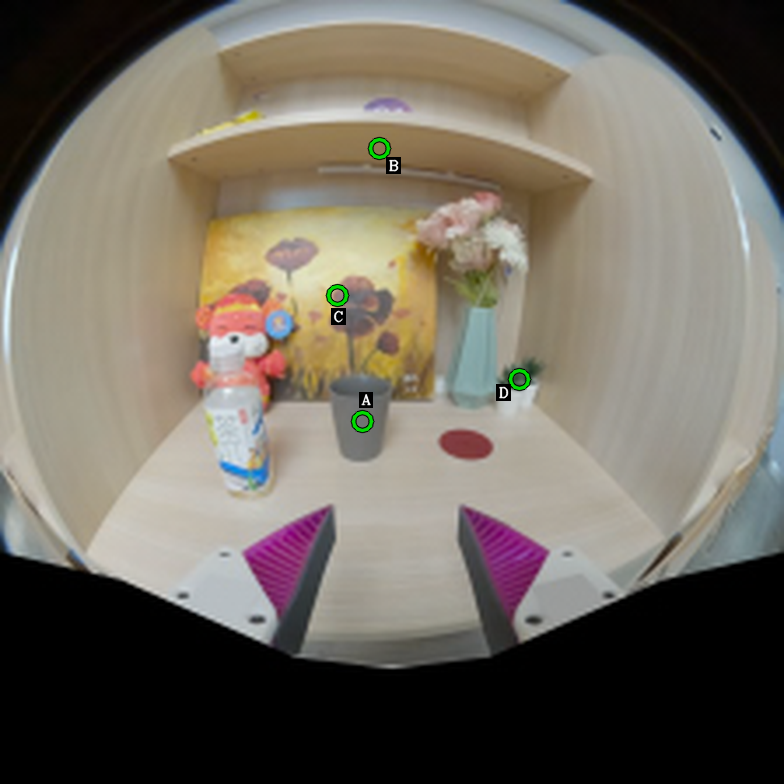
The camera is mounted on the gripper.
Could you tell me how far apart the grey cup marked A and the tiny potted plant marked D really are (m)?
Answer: roughly 0.348 meters
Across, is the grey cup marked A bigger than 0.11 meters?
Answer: No.
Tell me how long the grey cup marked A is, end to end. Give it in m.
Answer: Around 0.125 meters, longest side.
